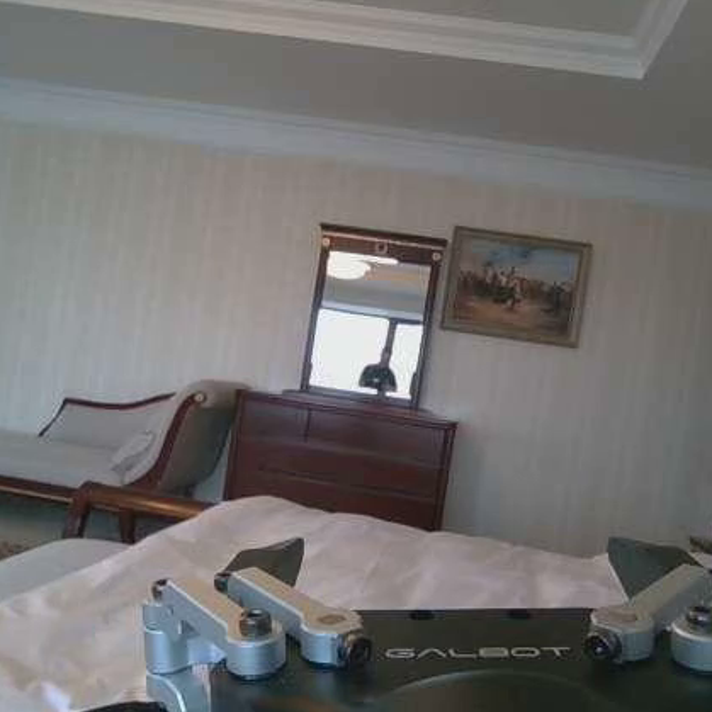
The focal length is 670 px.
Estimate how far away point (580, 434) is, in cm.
371.1
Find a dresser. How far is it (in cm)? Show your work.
Position in the image: (371, 457)
Edges: (231, 439), (447, 473)
Size in the image = √((447 - 231)² + (473 - 439)²) = 219 px
Actual size ≈ 110.0 cm
Depth = focal length × actual size / size in the image = 670 × 110.0 / 219 = 336.5 cm
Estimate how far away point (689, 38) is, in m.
2.460
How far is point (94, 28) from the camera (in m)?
3.027
